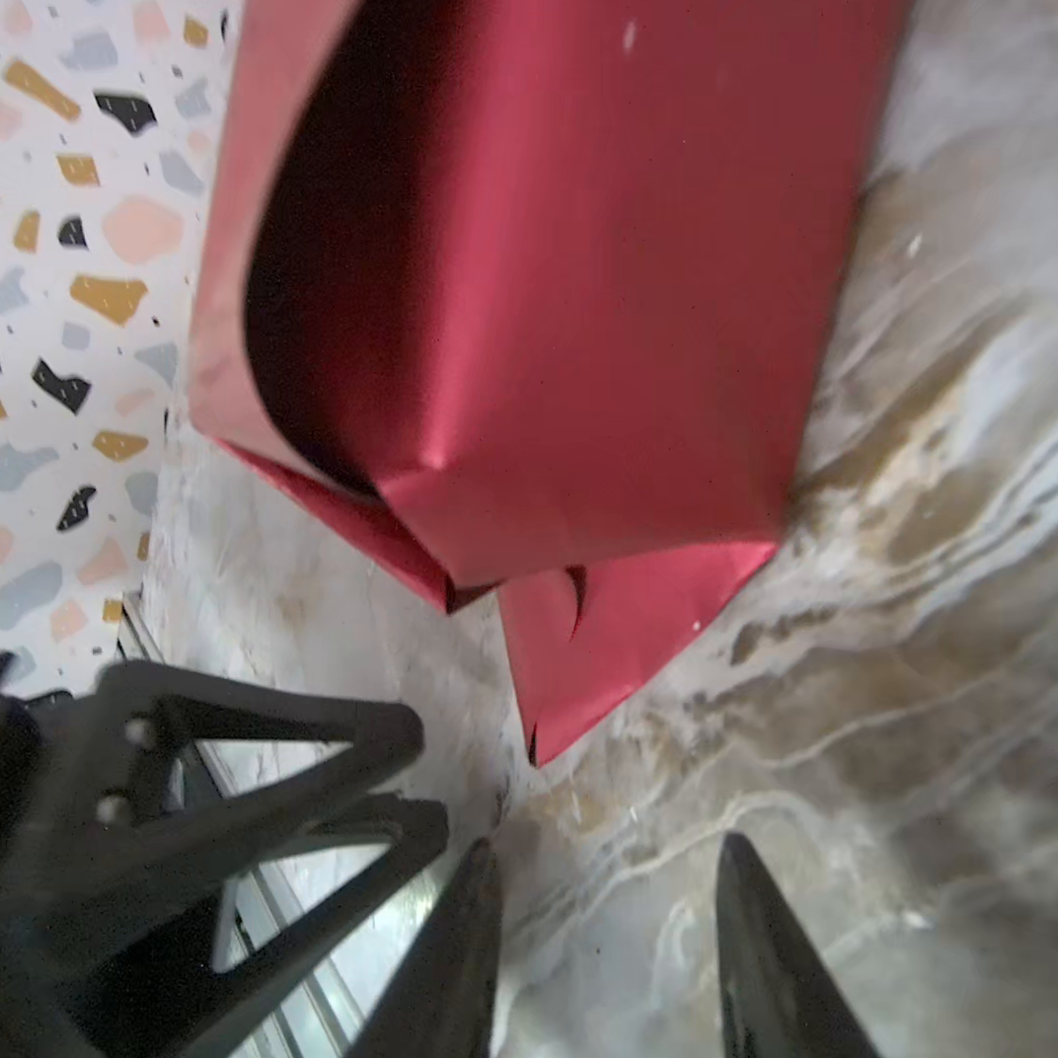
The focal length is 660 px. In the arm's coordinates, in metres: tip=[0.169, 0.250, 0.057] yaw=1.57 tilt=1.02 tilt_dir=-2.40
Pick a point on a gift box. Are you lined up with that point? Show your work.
Gift box: pixel (553, 109)
Spot straight below the gripper: (774, 815)
Gap right in the image ≈ 0.027 m (measured parallel to the ground, though from here the point appears left of the landing spot)
Gap up in the image ≈ 0.082 m
Image right, in the arm's axes = (cos(yaw), sin(yaw)) = (cos(1.57), sin(1.57)) = (0.001, 1.000)
Image up, in the arm's axes = (-sin(yaw), cos(yaw)) = (-1.000, 0.001)
Move = gap right * image right + gap up * image up = 0.027 * (0.001, 1.000) + 0.082 * (-1.000, 0.001) = (-0.082, 0.027) m
New position = tip + move = (0.169, 0.250) + (-0.082, 0.027) = (0.087, 0.277) m
Length of the move = sqrt((-0.082)^2 + 0.027^2) = 0.086 m
Lined up (within 0.02 m)? 0.086 >= 0.02, so no
